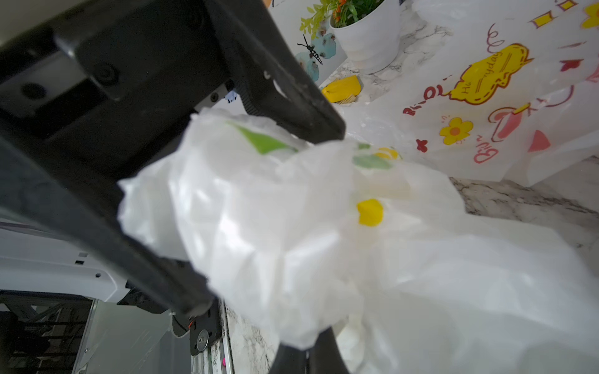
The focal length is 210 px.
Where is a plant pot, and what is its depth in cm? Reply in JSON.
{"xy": [369, 39], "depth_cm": 38.6}
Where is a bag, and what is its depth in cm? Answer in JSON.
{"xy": [491, 114], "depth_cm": 22.7}
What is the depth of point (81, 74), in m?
0.07
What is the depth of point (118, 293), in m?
0.30
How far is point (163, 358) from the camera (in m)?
0.42
